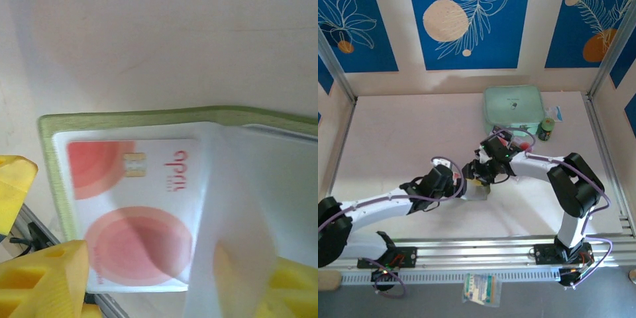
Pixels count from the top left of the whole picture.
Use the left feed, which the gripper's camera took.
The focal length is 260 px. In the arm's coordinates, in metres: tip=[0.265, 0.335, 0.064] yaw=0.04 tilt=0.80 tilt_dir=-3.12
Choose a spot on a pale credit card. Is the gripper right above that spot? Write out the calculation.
Pale credit card: pixel (136, 212)
Going straight down, the gripper lands at: (207, 211)
Gap right in the picture ≈ -0.023 m
Gap up in the picture ≈ -0.002 m
Picture right, in the arm's axes = (cos(yaw), sin(yaw)) = (cos(0.04), sin(0.04)) = (0.999, 0.040)
Picture up, in the arm's axes = (-sin(yaw), cos(yaw)) = (-0.040, 0.999)
Move = gap right × picture right + gap up × picture up = -0.023 × (0.999, 0.040) + (-0.002) × (-0.040, 0.999) = (-0.023, -0.003) m
New position = tip + move = (0.265, 0.335) + (-0.023, -0.003) = (0.242, 0.332) m
Distance to move = √((-0.023)² + (-0.003)²) = 0.023 m
Lined up (within 0.02 m)? 0.023 ≥ 0.02, so no
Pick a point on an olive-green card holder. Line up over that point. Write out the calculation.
Olive-green card holder: pixel (57, 179)
Going straight down, the gripper lands at: (207, 211)
Gap right in the picture ≈ -0.046 m
Gap up in the picture ≈ 0.015 m
Picture right, in the arm's axes = (cos(yaw), sin(yaw)) = (cos(0.04), sin(0.04)) = (0.999, 0.040)
Picture up, in the arm's axes = (-sin(yaw), cos(yaw)) = (-0.040, 0.999)
Move = gap right × picture right + gap up × picture up = -0.046 × (0.999, 0.040) + 0.015 × (-0.040, 0.999) = (-0.047, 0.013) m
New position = tip + move = (0.265, 0.335) + (-0.047, 0.013) = (0.218, 0.348) m
Distance to move = √((-0.047)² + 0.013²) = 0.049 m
Lined up to begin with (within 0.02 m)? 0.049 ≥ 0.02, so no
